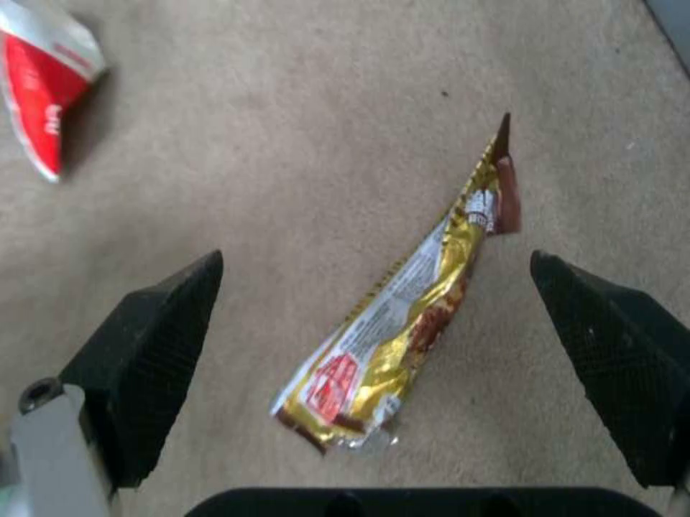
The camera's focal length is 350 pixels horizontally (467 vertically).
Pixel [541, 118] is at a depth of 0.278 meters.
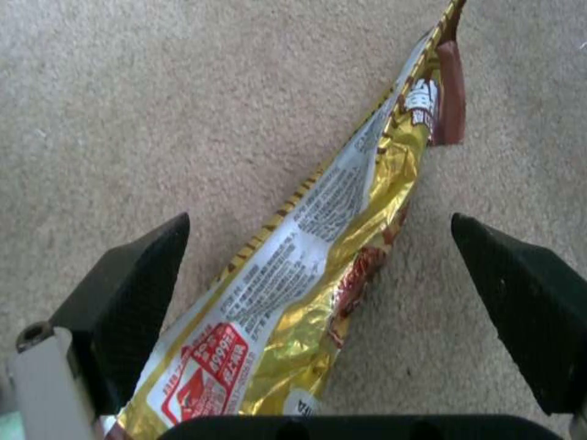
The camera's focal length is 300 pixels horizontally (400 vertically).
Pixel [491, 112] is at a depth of 0.175 meters.
